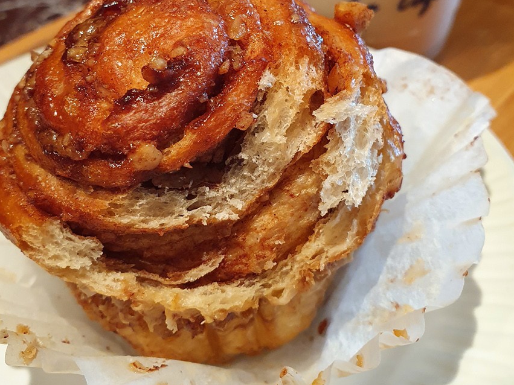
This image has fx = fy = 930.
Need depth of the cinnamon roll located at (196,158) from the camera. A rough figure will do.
Roughly 18 cm.

